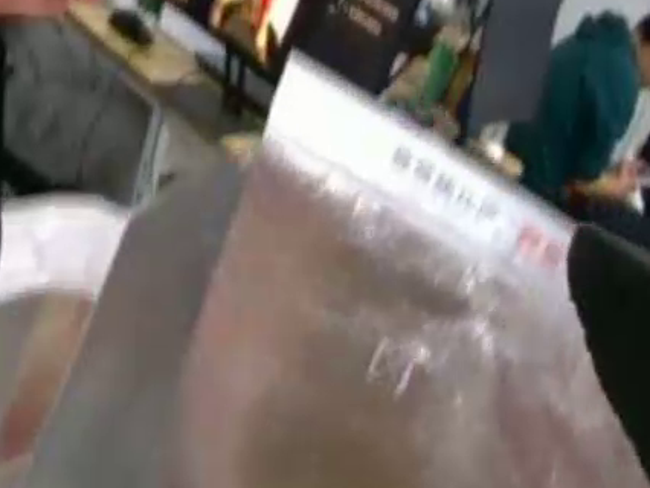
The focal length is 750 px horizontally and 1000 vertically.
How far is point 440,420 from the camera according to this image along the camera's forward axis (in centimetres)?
33.2

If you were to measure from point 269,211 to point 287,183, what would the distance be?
13 mm

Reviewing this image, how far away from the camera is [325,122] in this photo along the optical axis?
343 millimetres

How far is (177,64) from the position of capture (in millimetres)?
1577

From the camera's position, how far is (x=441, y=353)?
0.35 meters

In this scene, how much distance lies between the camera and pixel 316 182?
13.59 inches

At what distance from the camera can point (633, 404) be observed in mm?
116

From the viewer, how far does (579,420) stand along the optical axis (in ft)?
1.09

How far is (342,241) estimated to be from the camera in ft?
1.15

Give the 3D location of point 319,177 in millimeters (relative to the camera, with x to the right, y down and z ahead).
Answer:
(-3, -23, 345)

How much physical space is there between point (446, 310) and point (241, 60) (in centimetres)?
109.7

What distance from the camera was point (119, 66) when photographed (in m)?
1.51

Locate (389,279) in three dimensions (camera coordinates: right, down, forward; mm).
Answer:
(29, 13, 356)

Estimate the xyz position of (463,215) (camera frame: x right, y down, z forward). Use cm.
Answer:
(6.2, -1.0, 35.8)

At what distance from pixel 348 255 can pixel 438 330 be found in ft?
0.16

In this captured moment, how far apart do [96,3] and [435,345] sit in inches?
59.33
